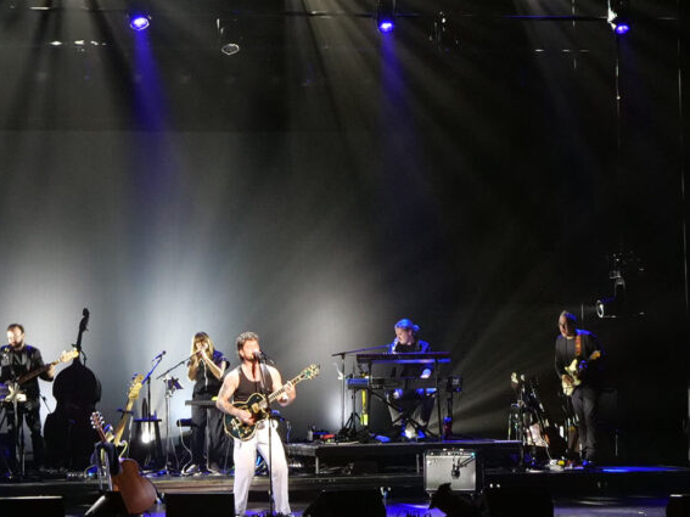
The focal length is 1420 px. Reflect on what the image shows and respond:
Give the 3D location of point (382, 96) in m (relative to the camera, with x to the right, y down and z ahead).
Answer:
(0.49, -2.12, 18.66)

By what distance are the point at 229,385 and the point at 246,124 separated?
7324mm

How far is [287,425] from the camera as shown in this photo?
57.0 feet

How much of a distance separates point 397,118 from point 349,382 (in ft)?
13.0

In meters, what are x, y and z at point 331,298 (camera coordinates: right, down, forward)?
(-0.18, 0.52, 18.69)

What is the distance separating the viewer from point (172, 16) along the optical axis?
17.0 metres

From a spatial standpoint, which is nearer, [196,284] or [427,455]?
[427,455]

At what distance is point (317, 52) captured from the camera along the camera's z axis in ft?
59.6

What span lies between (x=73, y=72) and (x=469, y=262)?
5678mm

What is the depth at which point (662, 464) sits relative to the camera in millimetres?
17203

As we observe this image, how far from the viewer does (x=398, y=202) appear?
1880 cm

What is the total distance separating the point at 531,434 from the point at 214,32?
614 centimetres

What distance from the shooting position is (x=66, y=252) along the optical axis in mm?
18123

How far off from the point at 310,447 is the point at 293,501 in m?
1.14

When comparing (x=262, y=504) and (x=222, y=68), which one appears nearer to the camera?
(x=262, y=504)

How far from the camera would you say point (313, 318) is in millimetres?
18633

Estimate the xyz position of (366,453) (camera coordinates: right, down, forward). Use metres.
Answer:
(0.22, 2.02, 14.94)

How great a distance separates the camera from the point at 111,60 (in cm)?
1778

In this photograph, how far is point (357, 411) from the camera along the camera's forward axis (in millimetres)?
17598

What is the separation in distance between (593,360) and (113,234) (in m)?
6.44
